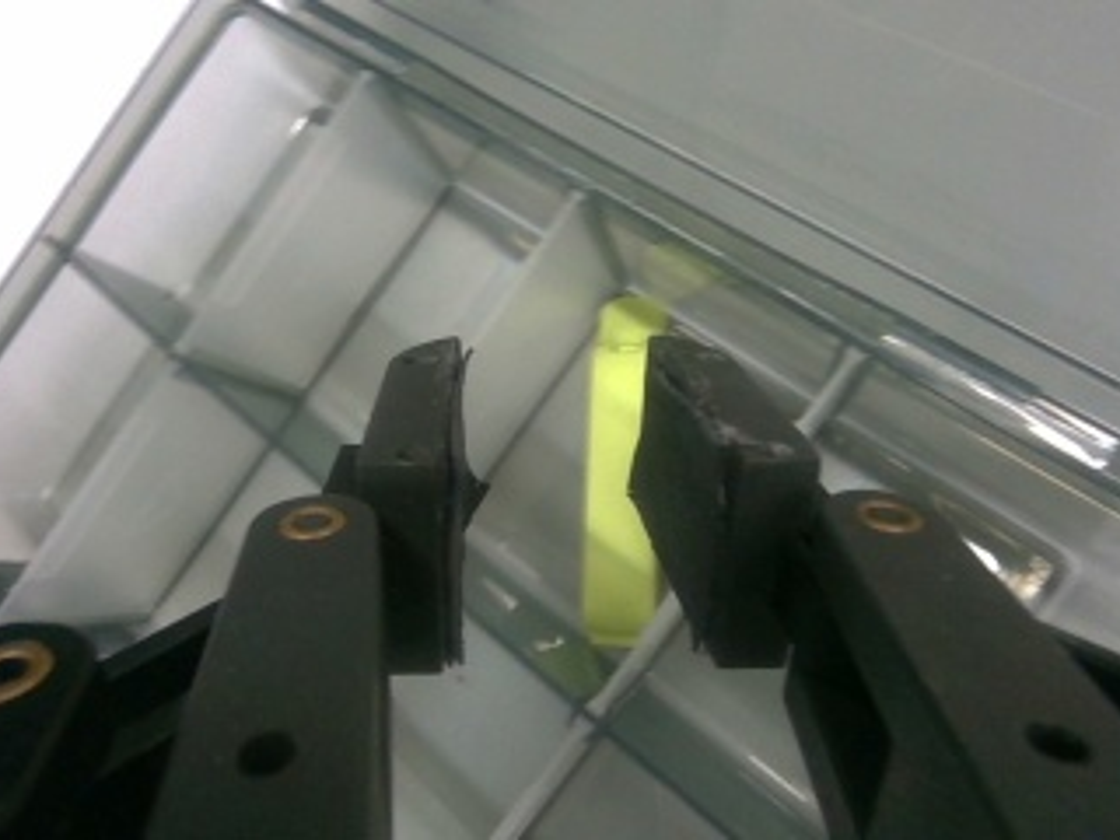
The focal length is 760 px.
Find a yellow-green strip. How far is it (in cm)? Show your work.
Position in the image: (617, 477)
Endpoints: (621, 306), (621, 645)
Span in pixels = 645 − 306 = 339 px
Physical span ≈ 6.5 cm
Distance from the camera = focal length × physical span ÷ span in pixels = 760 × 6.5 ÷ 339 = 14.6 cm
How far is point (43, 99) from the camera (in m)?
0.228
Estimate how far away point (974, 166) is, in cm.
14.2
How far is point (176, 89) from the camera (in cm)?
16.0
